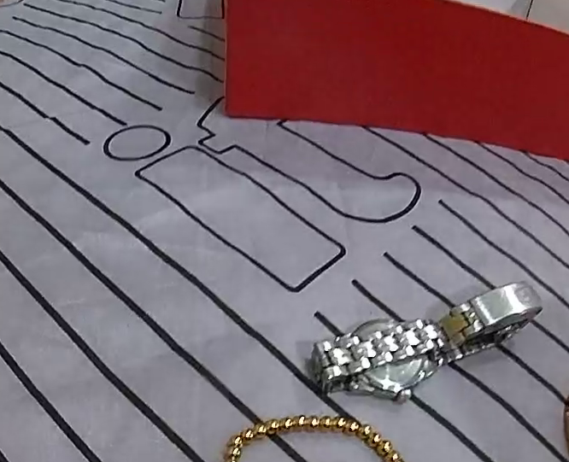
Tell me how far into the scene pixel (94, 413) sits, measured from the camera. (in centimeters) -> about 12.2 centimeters
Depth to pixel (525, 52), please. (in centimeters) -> about 19.6 centimeters
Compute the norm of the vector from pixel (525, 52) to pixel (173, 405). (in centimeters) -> about 19.1 centimeters
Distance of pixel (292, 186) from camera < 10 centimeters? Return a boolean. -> false
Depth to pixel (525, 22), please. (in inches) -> about 7.3 inches
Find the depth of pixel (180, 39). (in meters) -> about 0.276 meters
